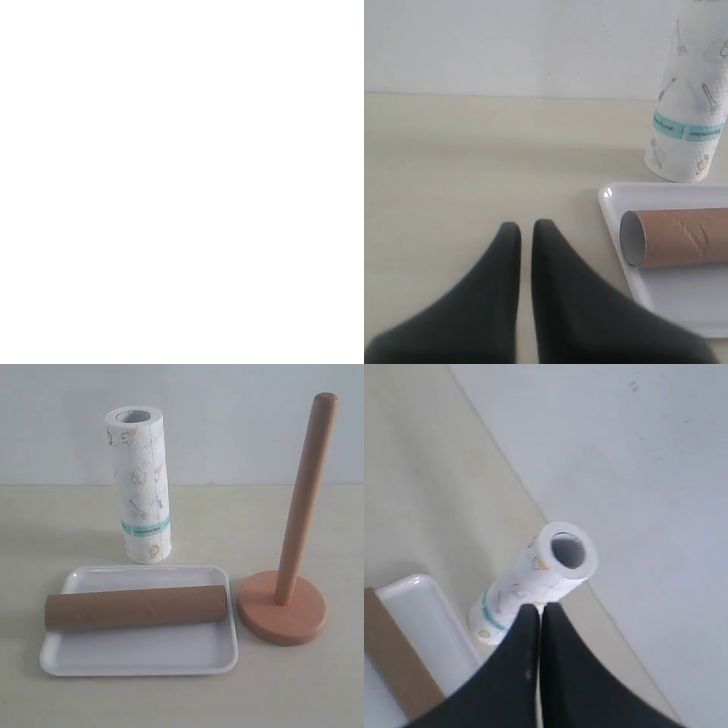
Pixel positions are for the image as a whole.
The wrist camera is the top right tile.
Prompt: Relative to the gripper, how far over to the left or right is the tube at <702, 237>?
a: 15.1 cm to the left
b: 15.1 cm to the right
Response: b: 15.1 cm to the right

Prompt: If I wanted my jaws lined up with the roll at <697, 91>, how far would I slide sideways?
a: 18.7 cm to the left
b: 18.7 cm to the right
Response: b: 18.7 cm to the right

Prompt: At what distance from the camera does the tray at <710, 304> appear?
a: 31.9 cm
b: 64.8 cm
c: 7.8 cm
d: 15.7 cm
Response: a: 31.9 cm

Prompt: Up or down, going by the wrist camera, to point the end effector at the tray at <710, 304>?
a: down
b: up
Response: a: down

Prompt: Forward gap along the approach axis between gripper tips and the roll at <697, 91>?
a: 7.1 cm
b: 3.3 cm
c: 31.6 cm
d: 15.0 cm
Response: c: 31.6 cm

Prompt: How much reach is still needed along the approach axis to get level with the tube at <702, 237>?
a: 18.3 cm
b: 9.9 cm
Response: a: 18.3 cm

